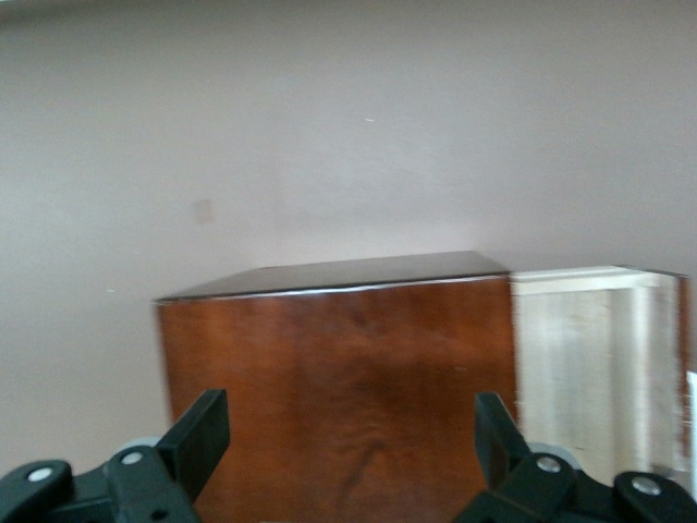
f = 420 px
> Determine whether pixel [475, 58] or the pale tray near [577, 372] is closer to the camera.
The pale tray near [577, 372].
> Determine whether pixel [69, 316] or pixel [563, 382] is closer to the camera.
Pixel [563, 382].
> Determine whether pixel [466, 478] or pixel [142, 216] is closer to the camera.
Pixel [466, 478].
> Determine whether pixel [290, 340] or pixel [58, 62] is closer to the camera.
Pixel [290, 340].
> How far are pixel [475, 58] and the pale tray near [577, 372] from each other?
Approx. 341 millimetres.
